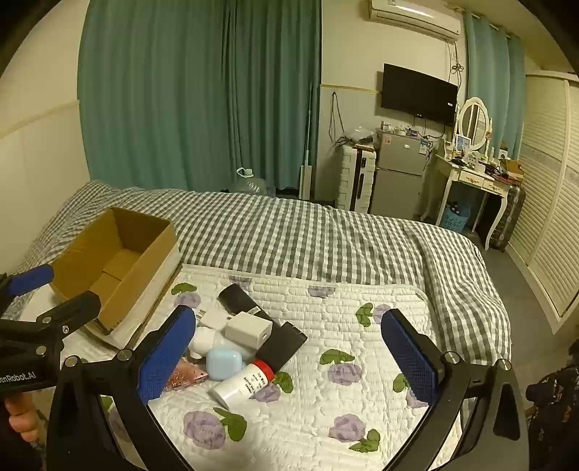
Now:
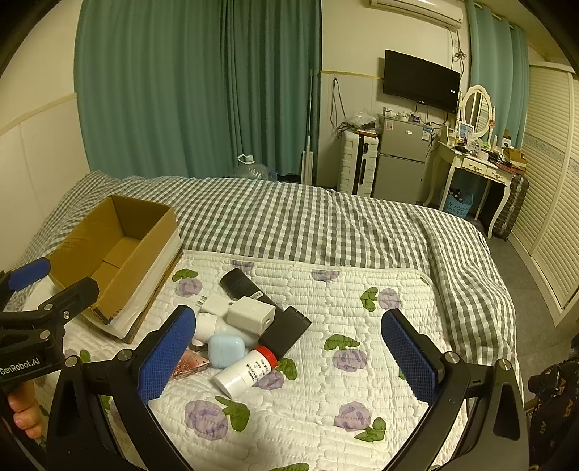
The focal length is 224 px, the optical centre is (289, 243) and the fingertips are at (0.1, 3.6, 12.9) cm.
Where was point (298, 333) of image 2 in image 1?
[294, 347]
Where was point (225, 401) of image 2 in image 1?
[223, 412]
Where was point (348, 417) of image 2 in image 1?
[343, 428]
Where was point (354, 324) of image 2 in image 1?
[349, 339]
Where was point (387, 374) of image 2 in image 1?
[381, 387]
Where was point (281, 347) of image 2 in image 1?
[277, 361]
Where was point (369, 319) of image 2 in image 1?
[364, 334]
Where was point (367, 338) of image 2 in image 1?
[362, 352]
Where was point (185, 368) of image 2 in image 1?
[184, 380]
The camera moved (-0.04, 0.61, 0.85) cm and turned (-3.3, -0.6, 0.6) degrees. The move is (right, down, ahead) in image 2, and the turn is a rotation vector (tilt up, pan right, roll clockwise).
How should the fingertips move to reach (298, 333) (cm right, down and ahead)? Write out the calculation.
Match in image 1: (294, 347)
Lens distortion: small
Without the rotation = (294, 347) rotated by (3.3, 0.6, -0.6) degrees = (297, 332)
Disparity in x = 297 - 298 = -1 px, too small to triangulate
Depth by eye: about 26.4 cm
Right of the camera: about 1.1 cm
Down from the camera: about 11.2 cm
From the fingertips = (right, down, depth) - fingertips = (1.1, 11.2, 26.4) - (0.1, 3.6, 12.9) = (1.0, 7.6, 13.5) cm
Is that point where the fingertips would close? no
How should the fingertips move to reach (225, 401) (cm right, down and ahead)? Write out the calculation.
Match in image 1: (223, 412)
Lens distortion: too large to triangulate
Depth by eye: about 18.1 cm
Right of the camera: about -6.5 cm
Down from the camera: about 16.2 cm
From the fingertips = (right, down, depth) - fingertips = (-6.5, 16.2, 18.1) - (0.1, 3.6, 12.9) = (-6.6, 12.6, 5.2) cm
Is that point where the fingertips would close? no
